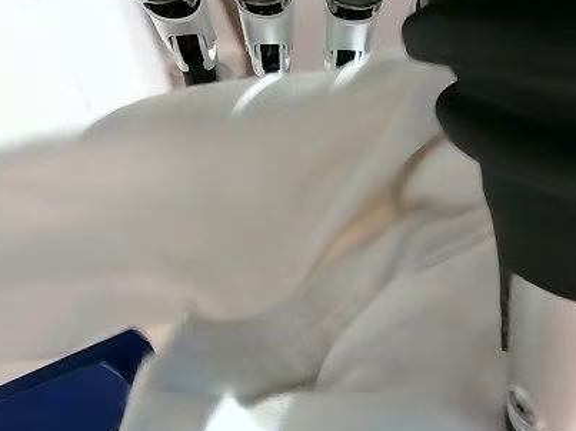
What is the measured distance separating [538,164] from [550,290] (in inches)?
0.59

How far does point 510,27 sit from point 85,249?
0.146m

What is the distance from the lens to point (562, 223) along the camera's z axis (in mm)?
55

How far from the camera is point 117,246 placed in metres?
0.154

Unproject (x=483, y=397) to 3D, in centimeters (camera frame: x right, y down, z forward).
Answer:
(3.8, 3.5, 8.5)

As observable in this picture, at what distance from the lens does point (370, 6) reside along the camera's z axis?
0.112 meters

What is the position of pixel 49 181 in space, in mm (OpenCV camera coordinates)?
(-75, -10, 141)

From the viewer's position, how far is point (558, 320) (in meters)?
0.050

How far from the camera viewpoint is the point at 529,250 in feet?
0.199

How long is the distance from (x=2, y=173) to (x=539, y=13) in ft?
0.496

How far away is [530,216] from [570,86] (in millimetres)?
18

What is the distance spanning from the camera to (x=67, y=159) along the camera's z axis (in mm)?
138

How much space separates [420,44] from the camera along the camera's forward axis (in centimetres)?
6.5

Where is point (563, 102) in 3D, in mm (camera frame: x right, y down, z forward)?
(31, -13, 48)

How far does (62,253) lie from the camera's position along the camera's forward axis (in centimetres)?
15.4

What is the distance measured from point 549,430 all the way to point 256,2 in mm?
121

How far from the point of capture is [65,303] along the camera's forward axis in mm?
169
